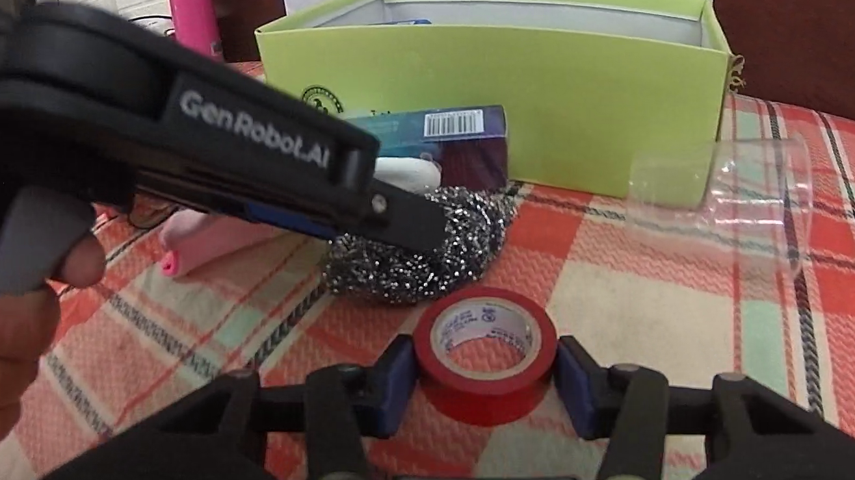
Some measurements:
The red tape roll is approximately four centimetres in width.
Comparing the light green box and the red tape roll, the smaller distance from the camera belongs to the red tape roll.
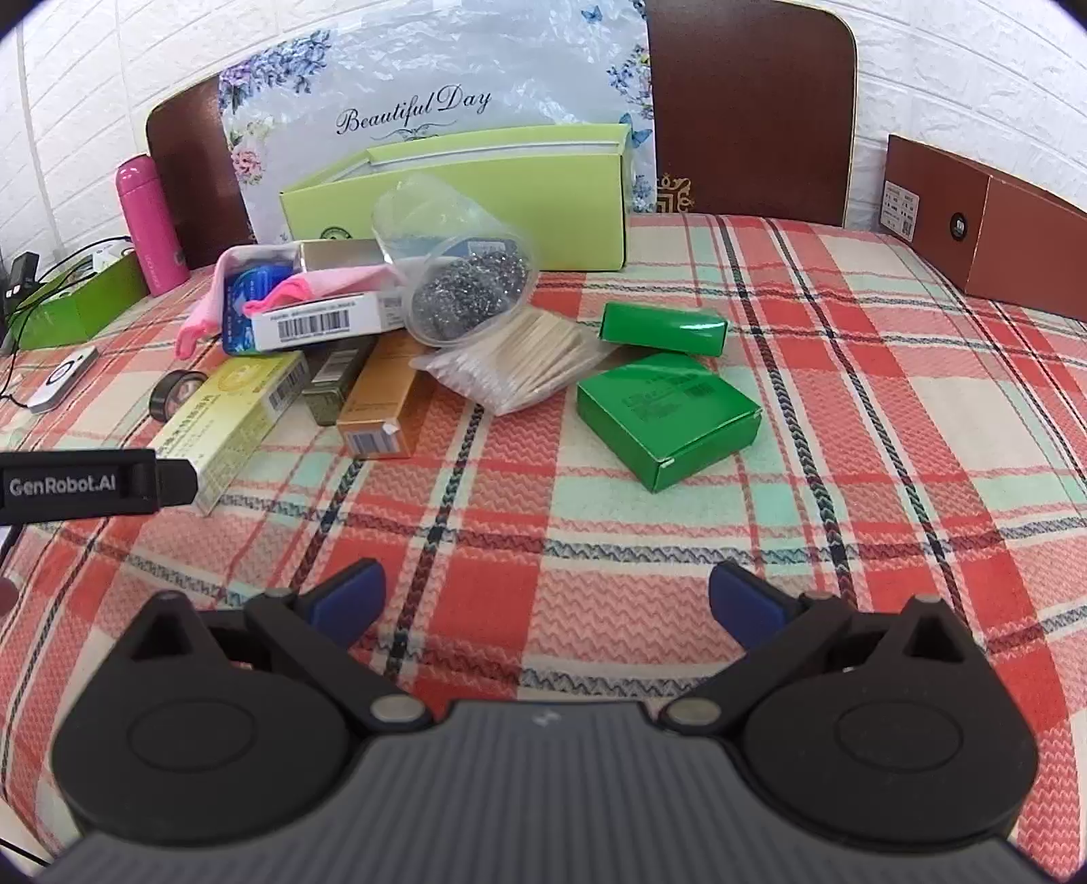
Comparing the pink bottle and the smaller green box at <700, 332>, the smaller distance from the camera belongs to the smaller green box.
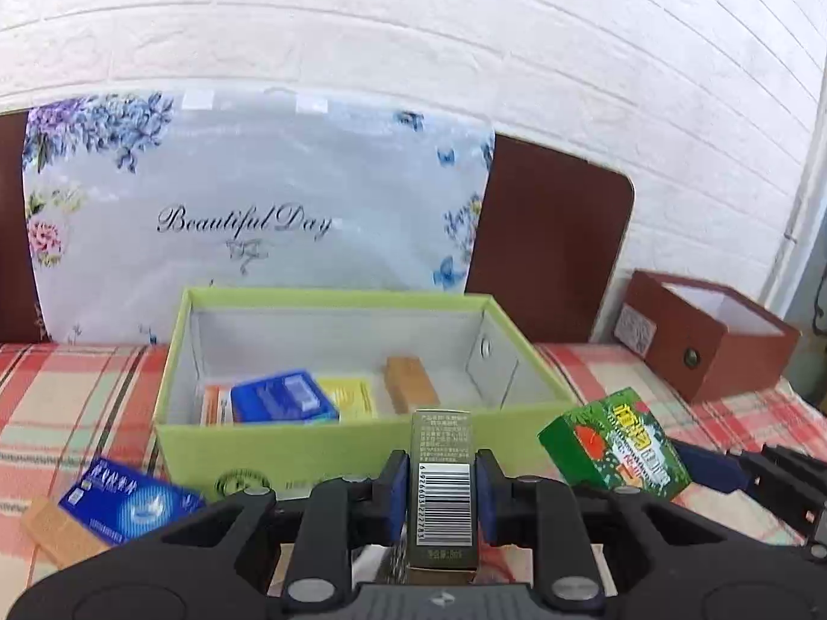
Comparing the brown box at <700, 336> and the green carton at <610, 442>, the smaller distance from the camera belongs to the green carton.
